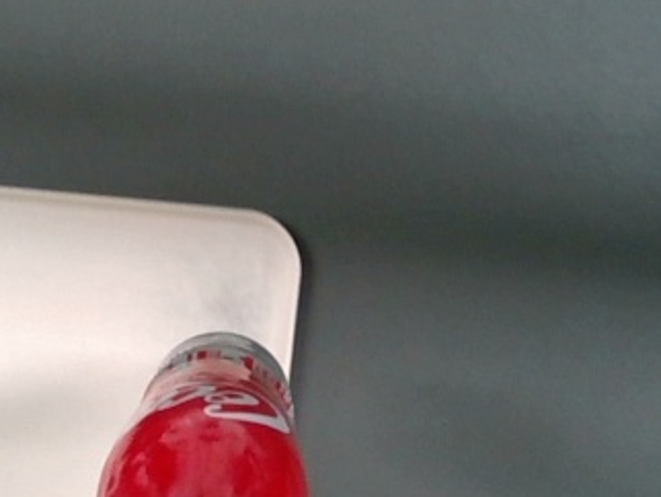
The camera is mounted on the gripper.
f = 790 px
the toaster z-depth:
Not in view.
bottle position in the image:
204,479
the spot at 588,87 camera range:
19.8 inches.
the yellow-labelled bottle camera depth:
Not in view.
